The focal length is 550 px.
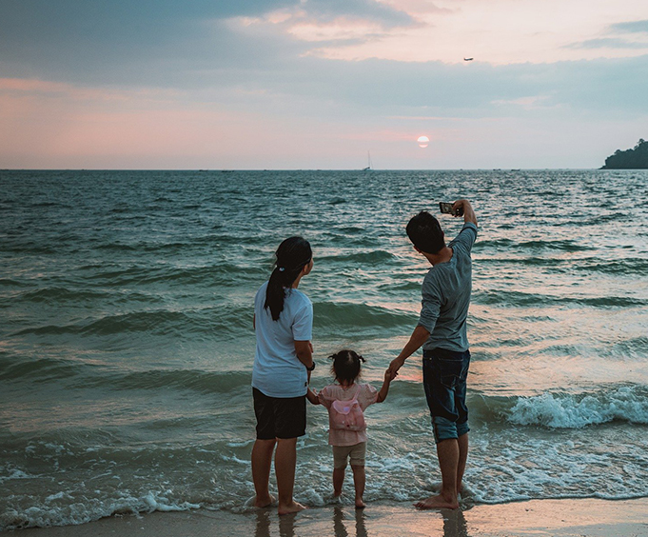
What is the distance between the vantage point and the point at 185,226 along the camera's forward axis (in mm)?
25119

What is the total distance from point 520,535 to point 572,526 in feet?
1.34

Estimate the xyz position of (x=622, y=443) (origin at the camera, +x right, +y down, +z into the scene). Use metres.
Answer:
(2.72, 1.59, 5.05)

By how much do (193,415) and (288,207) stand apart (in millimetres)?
32419

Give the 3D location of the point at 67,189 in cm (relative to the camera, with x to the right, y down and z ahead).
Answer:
(-2811, -859, 6060)

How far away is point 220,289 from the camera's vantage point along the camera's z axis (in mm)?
12398

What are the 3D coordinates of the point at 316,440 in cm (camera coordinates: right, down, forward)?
(-7, 162, 520)

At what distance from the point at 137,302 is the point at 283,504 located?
8.07 metres

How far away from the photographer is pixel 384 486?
4297 millimetres

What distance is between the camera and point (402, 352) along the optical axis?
11.5 ft

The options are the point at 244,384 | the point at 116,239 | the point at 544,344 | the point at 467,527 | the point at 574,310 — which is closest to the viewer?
the point at 467,527

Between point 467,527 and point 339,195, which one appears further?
point 339,195

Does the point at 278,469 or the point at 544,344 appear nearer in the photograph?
the point at 278,469

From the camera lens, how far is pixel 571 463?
4.63 meters

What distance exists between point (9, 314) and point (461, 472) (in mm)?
8886

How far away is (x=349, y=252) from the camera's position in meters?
17.6

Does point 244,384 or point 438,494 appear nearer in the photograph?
point 438,494

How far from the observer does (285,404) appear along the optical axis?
3.50 m

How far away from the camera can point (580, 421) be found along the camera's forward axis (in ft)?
18.2

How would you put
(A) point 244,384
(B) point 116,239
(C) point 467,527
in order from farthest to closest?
(B) point 116,239, (A) point 244,384, (C) point 467,527

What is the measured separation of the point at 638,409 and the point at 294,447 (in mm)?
3956

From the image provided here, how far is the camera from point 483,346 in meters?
8.31

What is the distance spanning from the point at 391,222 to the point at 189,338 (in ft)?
66.2
